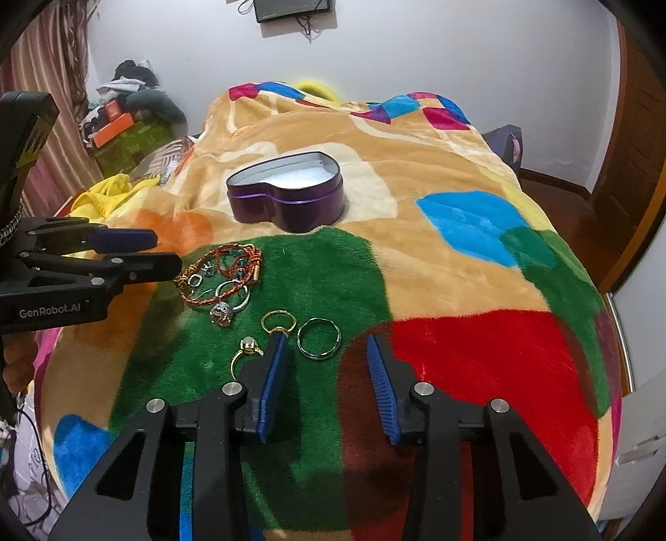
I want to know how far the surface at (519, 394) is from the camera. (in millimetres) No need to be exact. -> 87 millimeters.
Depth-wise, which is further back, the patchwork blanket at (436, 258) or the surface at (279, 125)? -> The surface at (279, 125).
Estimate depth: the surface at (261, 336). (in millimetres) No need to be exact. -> 128 millimeters.
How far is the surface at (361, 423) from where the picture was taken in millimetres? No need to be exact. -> 95 millimeters.
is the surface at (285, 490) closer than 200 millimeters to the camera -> Yes.
